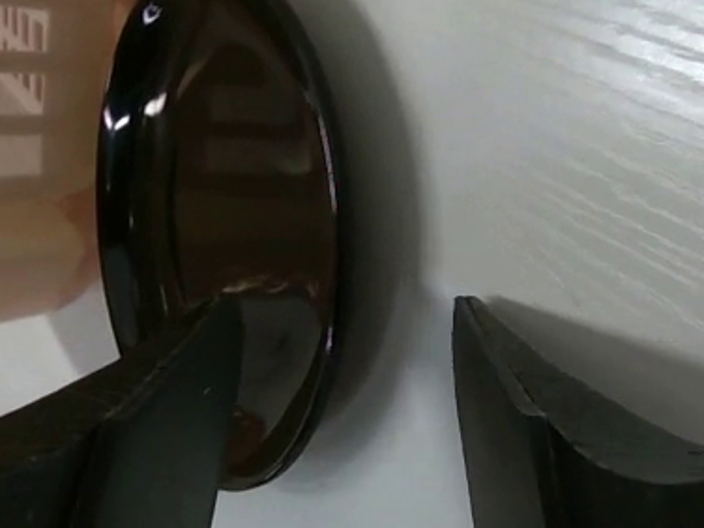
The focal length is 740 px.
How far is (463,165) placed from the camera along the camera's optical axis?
147 mm

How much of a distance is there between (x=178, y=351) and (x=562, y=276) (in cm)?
6.7

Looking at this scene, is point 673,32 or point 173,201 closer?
point 673,32

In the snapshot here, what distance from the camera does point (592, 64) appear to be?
121mm

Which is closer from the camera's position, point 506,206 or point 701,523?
point 701,523

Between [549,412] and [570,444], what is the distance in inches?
0.42

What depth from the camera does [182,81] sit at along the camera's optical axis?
0.226 meters

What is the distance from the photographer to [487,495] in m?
0.107

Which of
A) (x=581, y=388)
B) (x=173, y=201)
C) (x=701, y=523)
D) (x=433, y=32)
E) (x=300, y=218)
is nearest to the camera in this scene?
(x=701, y=523)

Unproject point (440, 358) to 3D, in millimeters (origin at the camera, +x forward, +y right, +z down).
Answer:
(158, 19, 20)

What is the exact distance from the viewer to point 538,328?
0.448ft

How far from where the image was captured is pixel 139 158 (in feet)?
0.814

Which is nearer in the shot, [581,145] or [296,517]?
[581,145]

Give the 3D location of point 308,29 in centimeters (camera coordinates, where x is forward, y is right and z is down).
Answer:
(18.6, -1.1, -6.0)

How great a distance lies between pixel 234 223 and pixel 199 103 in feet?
0.131

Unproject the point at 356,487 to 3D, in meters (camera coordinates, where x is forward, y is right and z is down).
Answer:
(0.188, 0.001, 0.056)

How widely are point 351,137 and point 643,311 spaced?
0.084 metres

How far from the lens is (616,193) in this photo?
0.394 ft

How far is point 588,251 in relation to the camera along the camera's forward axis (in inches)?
4.96

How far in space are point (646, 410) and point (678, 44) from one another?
59 mm

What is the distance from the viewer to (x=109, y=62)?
0.871 feet

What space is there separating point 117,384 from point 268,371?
0.102m

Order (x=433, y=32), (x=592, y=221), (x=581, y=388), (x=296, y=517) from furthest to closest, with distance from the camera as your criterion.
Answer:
(x=296, y=517), (x=433, y=32), (x=592, y=221), (x=581, y=388)
